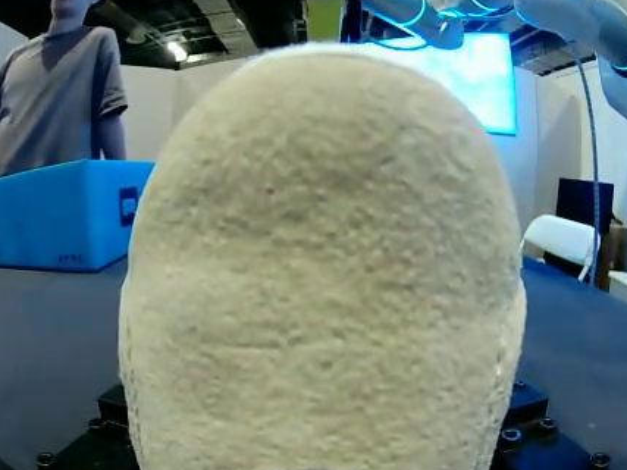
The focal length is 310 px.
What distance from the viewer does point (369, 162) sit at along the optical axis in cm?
4.1

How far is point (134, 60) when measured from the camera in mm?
3720

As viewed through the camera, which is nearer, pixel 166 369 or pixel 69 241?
pixel 166 369

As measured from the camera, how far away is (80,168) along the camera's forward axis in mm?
290

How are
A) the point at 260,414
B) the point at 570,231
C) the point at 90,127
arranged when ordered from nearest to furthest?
the point at 260,414
the point at 90,127
the point at 570,231

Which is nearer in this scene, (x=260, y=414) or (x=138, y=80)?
(x=260, y=414)

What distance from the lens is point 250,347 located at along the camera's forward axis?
0.039 m

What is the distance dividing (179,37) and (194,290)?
5414 millimetres

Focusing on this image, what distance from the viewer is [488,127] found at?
1484 mm

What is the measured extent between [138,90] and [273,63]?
2.768m

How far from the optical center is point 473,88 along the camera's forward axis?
150.0 centimetres

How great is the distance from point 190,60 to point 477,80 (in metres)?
4.503

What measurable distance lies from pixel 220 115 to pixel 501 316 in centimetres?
5.6

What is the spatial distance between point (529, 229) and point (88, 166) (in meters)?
1.493

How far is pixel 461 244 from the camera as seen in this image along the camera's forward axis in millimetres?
43

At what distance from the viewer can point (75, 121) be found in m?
0.660

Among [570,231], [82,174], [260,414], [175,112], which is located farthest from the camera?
[175,112]

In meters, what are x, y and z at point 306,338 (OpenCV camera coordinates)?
(-0.001, 0.014, 0.039)

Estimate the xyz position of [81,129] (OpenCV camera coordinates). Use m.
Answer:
(-0.682, -0.316, 0.686)

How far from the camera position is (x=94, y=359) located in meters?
0.155

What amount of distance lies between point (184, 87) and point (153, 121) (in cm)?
44.4

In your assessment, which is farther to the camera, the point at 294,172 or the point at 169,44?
the point at 169,44

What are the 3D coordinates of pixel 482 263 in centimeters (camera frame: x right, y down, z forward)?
(2.6, 0.4, 4.4)
